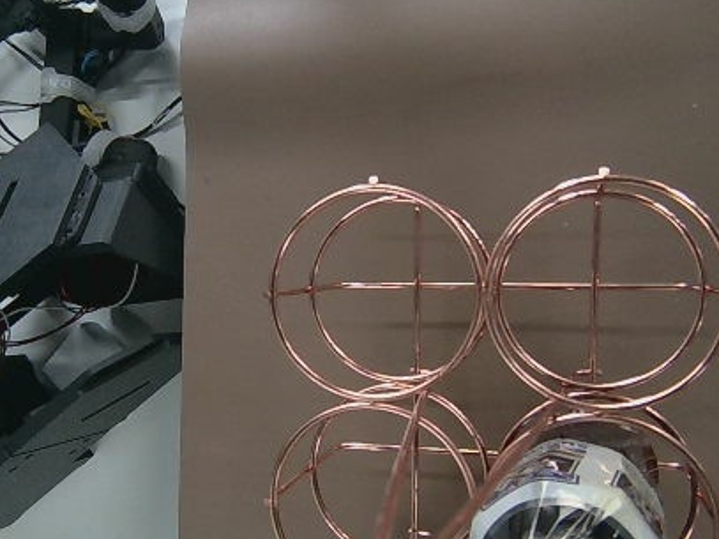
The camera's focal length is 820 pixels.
depth from camera for the spot at pixel 613,357
Answer: 447 millimetres
What's the depth of the spot at pixel 408,387 in this frame?
Answer: 460 millimetres
How far does the spot at pixel 518,396 lie from the point of view of this shot?
Answer: 456 millimetres
If you measured straight from the spot at pixel 518,396 to the spot at pixel 509,297 with a ruler, what would you get?
Answer: 55 millimetres
Compute the depth of the spot at pixel 29,242 in camera coordinates.
Answer: 478 millimetres
i need the depth for the spot at pixel 143,198
Answer: 511 millimetres
Can you tell how far the spot at pixel 509,297 is from the camera?
Answer: 460 millimetres
